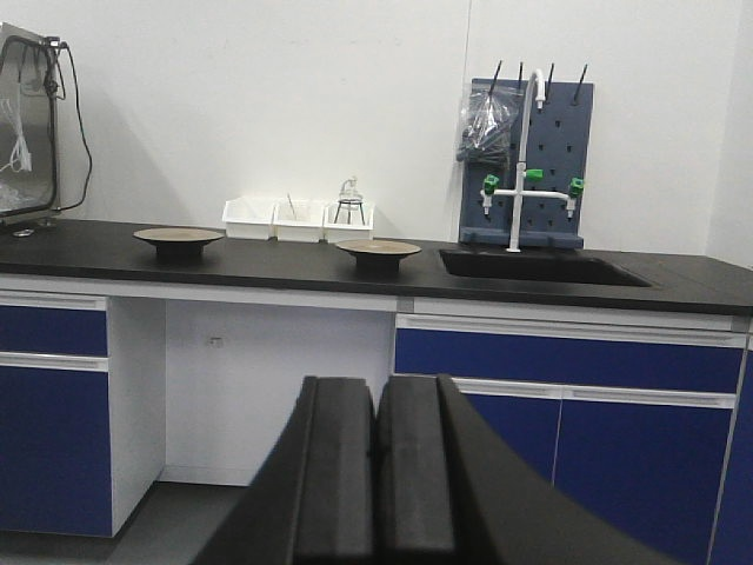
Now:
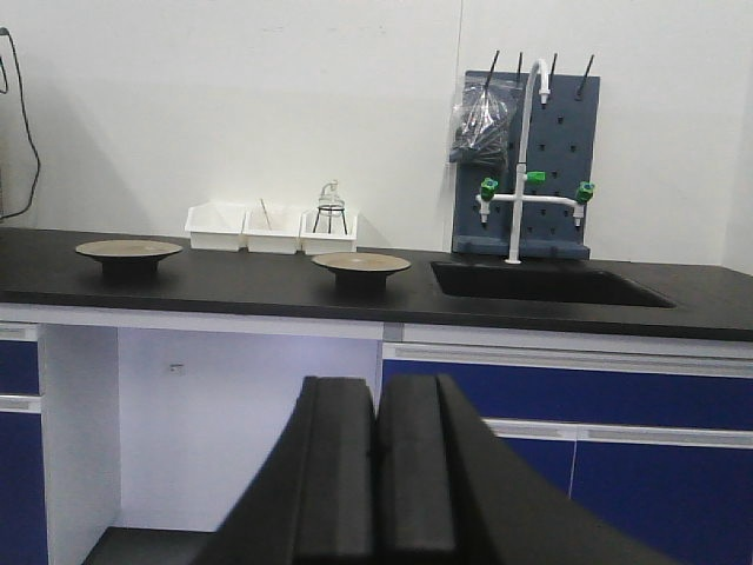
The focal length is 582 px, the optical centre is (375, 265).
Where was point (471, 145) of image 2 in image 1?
[476, 145]
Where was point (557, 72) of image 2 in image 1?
[554, 80]
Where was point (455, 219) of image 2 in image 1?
[462, 212]
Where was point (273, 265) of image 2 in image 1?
[300, 251]
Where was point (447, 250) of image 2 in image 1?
[454, 240]
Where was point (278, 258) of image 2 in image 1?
[304, 244]
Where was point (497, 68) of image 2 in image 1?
[500, 76]
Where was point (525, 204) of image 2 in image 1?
[524, 198]
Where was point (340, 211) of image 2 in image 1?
[358, 204]
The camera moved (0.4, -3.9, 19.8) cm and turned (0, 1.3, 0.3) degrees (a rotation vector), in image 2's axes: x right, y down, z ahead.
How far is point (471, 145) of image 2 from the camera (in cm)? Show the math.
Same point in image 1: (476, 145)
Lens distortion: small
Corrected for the turn = (476, 145) rotated by (0, -1.3, -0.3) degrees = (462, 145)
Disparity in x = 462 − 471 = -9 px, too small to triangulate
Estimated depth ≈ 165.8 cm
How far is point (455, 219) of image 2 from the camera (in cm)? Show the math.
Same point in image 1: (462, 212)
Lens distortion: small
Corrected for the turn = (462, 212) rotated by (0, -1.3, -0.3) degrees = (448, 212)
Disparity in x = 448 − 455 = -7 px, too small to triangulate
Estimated depth ≈ 176.0 cm
